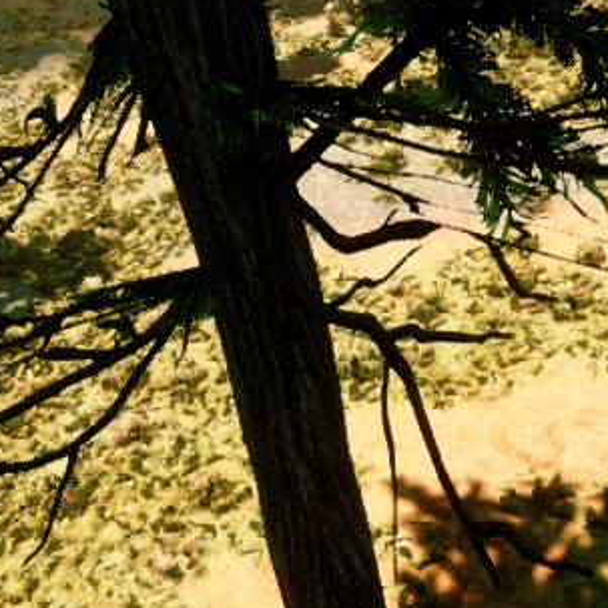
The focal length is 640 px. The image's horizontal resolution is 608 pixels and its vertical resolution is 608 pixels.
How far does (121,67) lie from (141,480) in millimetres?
5933

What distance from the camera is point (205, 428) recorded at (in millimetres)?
8380

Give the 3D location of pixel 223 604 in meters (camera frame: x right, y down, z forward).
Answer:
(-0.76, 2.88, 5.83)

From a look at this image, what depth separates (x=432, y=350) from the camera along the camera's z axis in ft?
28.9

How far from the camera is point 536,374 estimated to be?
7.97 meters

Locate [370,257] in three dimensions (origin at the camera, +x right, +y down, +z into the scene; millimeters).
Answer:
(1200, -712, 11337)

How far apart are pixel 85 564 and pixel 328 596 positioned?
3.95m

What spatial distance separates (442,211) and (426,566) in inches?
282

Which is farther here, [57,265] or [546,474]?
[57,265]

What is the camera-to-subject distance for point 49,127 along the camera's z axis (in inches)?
105

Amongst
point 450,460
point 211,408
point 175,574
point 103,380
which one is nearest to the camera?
point 175,574

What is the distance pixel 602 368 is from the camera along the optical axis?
25.4 ft

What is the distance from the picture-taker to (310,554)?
11.1ft

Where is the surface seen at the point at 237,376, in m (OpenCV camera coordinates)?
(-0.29, 0.35, 2.93)

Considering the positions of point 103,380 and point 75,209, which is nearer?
point 103,380

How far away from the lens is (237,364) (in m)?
2.88

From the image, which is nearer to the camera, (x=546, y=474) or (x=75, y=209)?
(x=546, y=474)

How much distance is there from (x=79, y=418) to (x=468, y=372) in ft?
17.2

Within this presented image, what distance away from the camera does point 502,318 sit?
29.9 feet

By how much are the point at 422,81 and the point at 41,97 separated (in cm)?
979

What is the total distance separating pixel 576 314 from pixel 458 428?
8.86ft

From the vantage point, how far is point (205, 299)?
2700 millimetres

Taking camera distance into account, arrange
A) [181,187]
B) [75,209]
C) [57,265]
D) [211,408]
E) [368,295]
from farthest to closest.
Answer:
[75,209]
[57,265]
[368,295]
[211,408]
[181,187]
